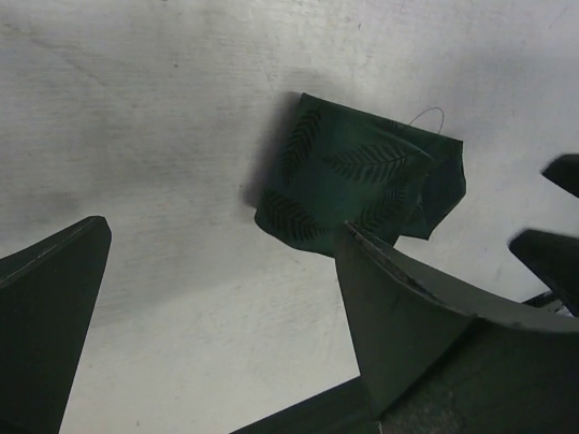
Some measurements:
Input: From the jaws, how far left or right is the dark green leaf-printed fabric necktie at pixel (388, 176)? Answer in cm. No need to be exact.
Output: right 7 cm
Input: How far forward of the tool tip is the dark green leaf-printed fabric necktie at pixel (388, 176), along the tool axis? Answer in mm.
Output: approx. 43 mm
